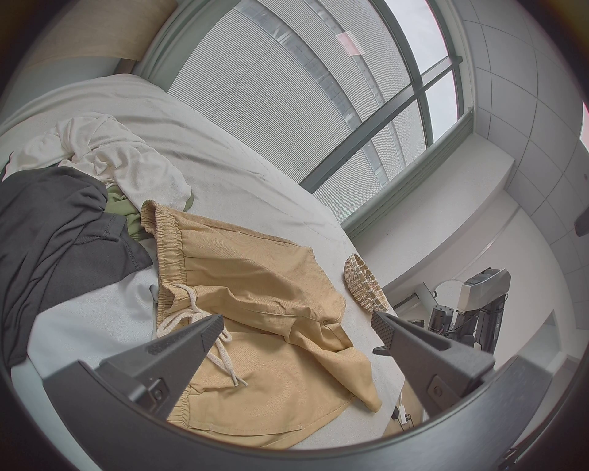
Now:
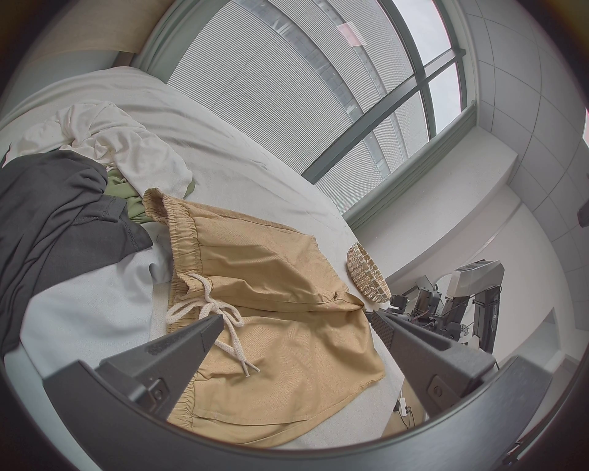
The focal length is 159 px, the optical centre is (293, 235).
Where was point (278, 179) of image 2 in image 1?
[276, 190]
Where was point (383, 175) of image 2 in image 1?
[381, 183]
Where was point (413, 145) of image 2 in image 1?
[411, 153]
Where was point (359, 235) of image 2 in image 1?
[357, 244]
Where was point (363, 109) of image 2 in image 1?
[362, 118]
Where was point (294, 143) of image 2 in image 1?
[292, 153]
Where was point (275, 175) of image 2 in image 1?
[273, 186]
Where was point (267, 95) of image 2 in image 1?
[266, 105]
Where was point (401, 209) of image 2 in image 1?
[399, 217]
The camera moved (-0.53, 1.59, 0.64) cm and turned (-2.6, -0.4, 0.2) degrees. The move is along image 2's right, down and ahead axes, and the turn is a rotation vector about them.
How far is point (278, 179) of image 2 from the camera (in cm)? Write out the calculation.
Match in image 1: (276, 190)
Lens distortion: small
With the camera's turn undone = (276, 190) rotated by (2.6, 0.4, -0.2) degrees = (277, 182)
Parallax in y = 182 - 179 = 3 px, too small to triangulate
Depth by eye ≈ 69.4 cm
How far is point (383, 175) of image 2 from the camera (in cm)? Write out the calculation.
Match in image 1: (381, 183)
Lens distortion: too large to triangulate
Depth by eye ≈ 164.4 cm
